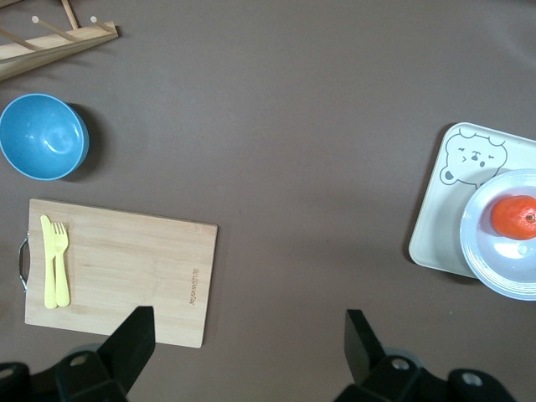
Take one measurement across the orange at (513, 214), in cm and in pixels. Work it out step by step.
Real size ≈ 7.4 cm
Edge pixels: (513, 196), (513, 238)
Size in pixels = 238 − 196 = 42 px
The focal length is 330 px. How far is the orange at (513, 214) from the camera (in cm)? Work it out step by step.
Distance from the camera = focal length × real size ÷ size in pixels = 330 × 7.4 ÷ 42 = 58.1 cm
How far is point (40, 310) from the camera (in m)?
0.596
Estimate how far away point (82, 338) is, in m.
0.614
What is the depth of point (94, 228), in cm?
57.2
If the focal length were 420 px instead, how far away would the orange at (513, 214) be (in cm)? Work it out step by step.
Distance from the camera = focal length × real size ÷ size in pixels = 420 × 7.4 ÷ 42 = 74.0 cm
